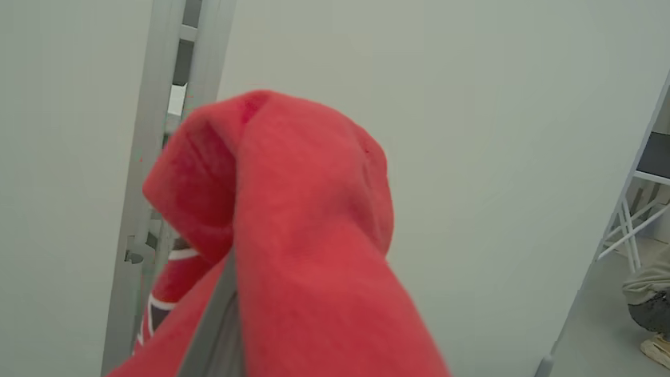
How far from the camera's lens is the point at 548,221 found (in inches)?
33.01

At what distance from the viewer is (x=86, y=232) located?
433 millimetres

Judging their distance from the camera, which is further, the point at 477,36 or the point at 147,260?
the point at 477,36

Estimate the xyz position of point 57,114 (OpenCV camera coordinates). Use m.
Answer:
(-0.300, -0.082, 0.385)

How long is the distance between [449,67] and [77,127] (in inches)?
19.97

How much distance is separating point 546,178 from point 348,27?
1.662 feet

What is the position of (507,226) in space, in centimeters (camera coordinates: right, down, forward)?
(31.5, 6.9, 77.8)

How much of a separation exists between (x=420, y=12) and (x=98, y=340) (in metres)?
0.62

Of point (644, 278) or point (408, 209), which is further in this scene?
point (644, 278)

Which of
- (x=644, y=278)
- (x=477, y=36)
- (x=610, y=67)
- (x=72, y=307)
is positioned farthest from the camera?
(x=644, y=278)

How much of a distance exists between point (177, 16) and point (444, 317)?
672mm

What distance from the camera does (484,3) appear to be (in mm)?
602

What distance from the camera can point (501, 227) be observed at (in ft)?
2.53

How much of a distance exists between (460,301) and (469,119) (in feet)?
1.12

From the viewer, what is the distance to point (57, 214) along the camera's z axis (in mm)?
412

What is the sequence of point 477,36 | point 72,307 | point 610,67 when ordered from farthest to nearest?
point 610,67, point 477,36, point 72,307

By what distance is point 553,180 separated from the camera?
80.8 cm

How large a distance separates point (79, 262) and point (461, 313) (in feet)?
2.20

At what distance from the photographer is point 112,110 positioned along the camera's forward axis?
413 mm

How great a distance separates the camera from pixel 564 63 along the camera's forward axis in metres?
0.73

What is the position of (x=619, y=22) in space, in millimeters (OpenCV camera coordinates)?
(505, -296, 771)

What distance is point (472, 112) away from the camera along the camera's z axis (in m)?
0.66

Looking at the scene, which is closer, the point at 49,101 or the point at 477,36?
the point at 49,101
